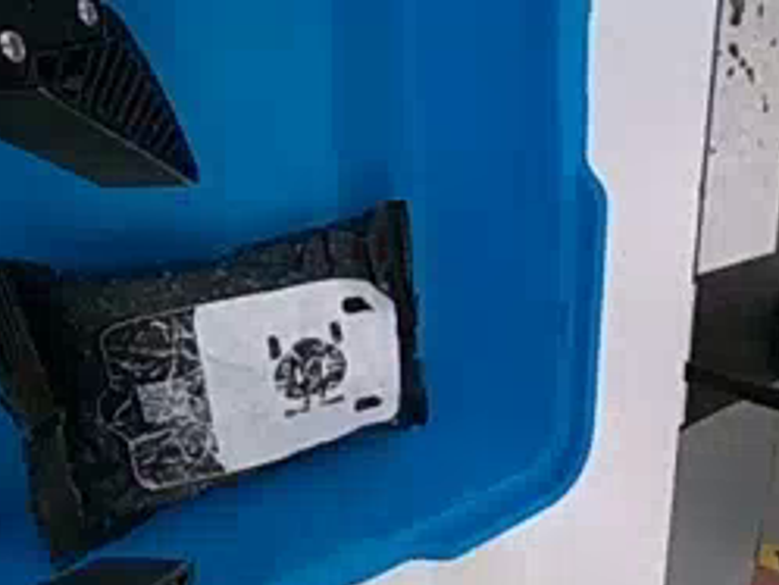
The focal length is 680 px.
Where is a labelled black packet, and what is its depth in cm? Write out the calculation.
Location: (183, 373)
Edges: (13, 416), (413, 291)
Size in pixels = √((413 − 13)² + (416 − 291)²) = 419 px
Physical size ≈ 13.0 cm
Depth = focal length × physical size ÷ size in pixels = 680 × 13.0 ÷ 419 = 21.1 cm
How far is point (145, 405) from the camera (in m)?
0.19
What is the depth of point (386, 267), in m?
0.24
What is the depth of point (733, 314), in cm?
195.6
